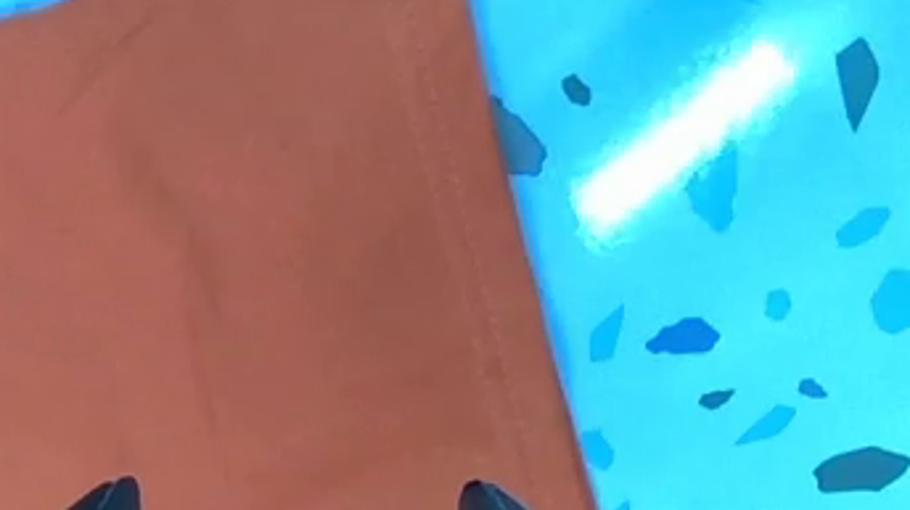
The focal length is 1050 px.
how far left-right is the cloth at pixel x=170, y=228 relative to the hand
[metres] left 0.032
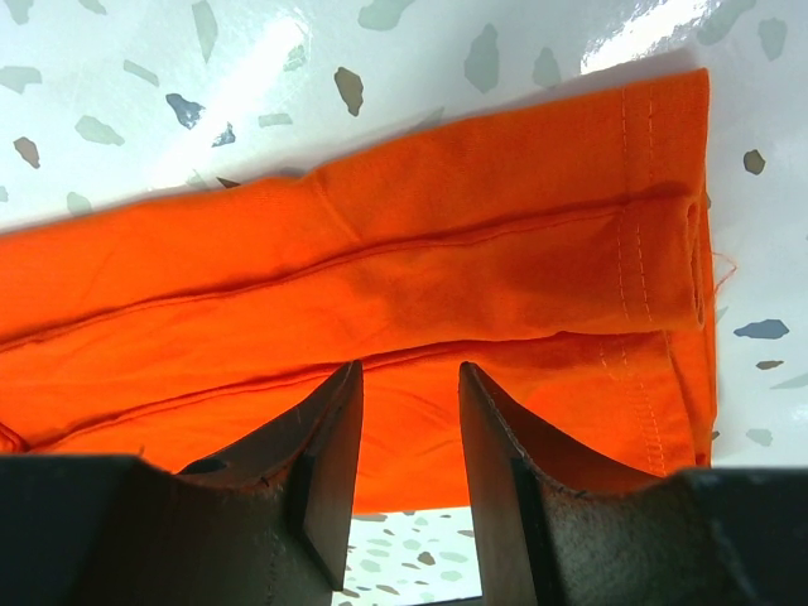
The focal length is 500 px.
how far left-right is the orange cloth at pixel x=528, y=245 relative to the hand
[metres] right 0.036
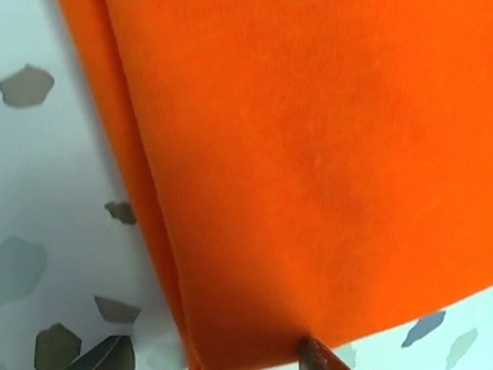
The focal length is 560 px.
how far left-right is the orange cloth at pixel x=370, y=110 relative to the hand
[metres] right 0.038
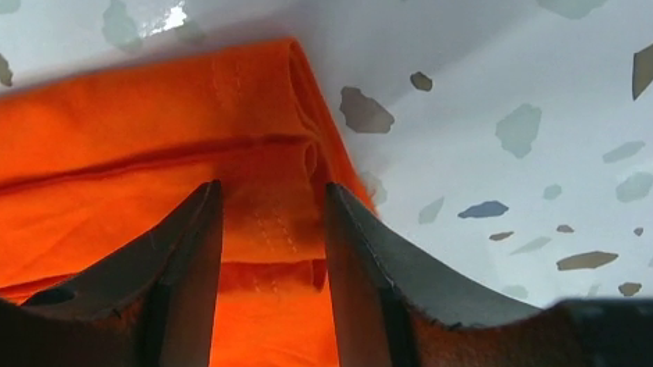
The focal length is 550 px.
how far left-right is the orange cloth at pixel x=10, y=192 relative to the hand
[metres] left 0.077
